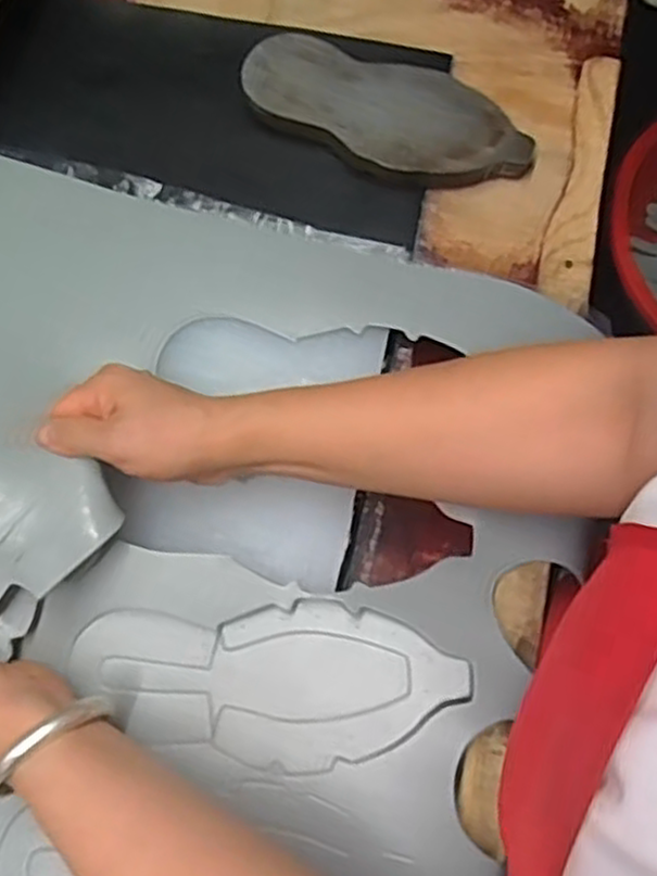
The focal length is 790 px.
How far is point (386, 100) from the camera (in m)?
0.570
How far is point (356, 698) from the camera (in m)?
0.409
